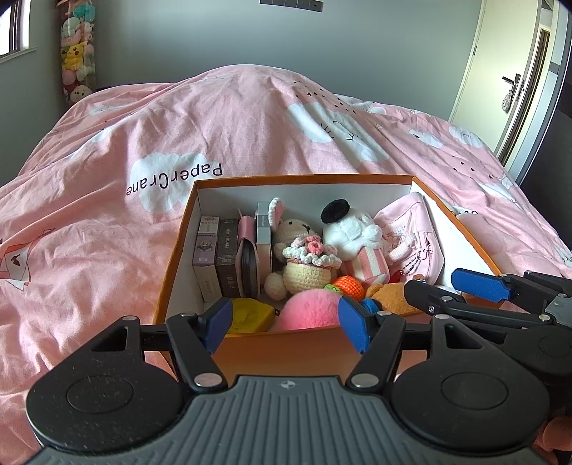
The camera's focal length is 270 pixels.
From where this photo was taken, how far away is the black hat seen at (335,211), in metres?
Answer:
I'd estimate 0.32 metres.
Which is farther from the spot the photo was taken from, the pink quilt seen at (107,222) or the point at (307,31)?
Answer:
The point at (307,31), by depth.
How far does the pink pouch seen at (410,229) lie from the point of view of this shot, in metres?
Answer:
Roughly 0.31 metres from the viewpoint.
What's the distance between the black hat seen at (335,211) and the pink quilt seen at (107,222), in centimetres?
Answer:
They're about 33 centimetres apart.
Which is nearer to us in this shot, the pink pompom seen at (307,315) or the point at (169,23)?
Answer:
The nearer one is the pink pompom seen at (307,315).
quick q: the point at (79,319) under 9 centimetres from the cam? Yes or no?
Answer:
No
